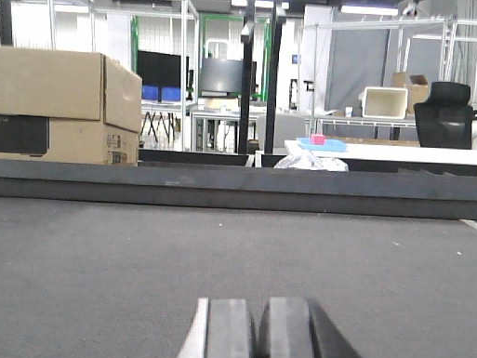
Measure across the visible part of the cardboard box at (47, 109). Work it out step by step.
Actual size ≈ 20.6 cm
Opposite edges: (45, 159), (51, 51)
Apparent size = √((51 - 45)² + (159 - 51)²) = 108 px
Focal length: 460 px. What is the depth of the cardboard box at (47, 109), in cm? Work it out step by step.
Distance = focal length × actual size / apparent size = 460 × 20.6 / 108 = 87.7 cm
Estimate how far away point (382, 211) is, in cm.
91.6
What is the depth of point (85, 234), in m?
0.724
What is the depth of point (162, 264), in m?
0.625
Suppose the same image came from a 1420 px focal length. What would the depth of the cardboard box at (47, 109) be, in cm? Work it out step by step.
Distance = focal length × actual size / apparent size = 1420 × 20.6 / 108 = 270.9 cm
